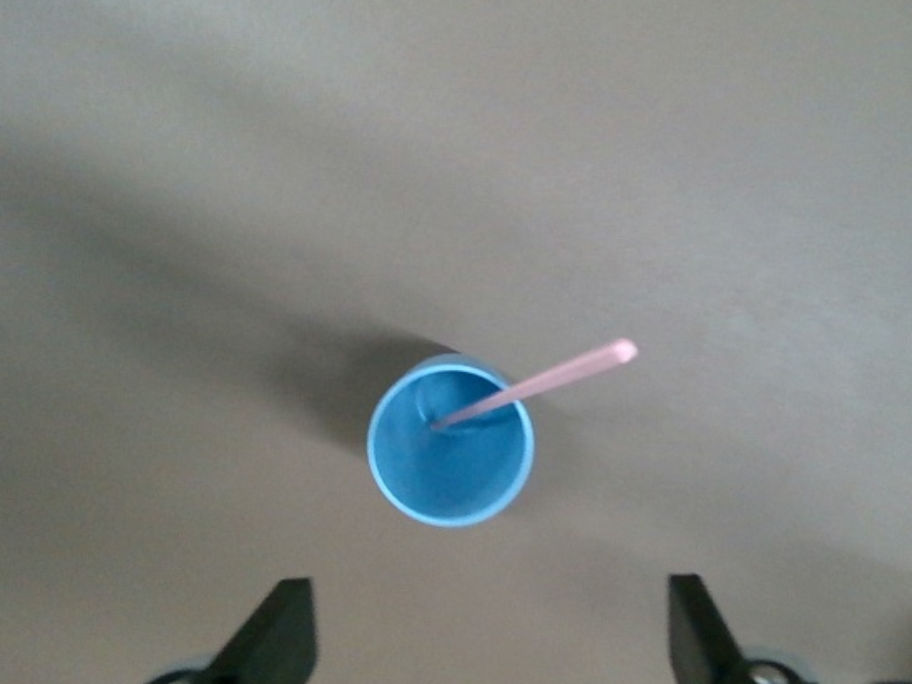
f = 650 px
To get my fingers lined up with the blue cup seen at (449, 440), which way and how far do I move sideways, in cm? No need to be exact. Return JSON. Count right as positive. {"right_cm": -4}
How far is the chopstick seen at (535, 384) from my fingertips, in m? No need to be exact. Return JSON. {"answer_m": 0.15}
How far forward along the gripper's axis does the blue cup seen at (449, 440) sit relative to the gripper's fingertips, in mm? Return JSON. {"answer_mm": 236}
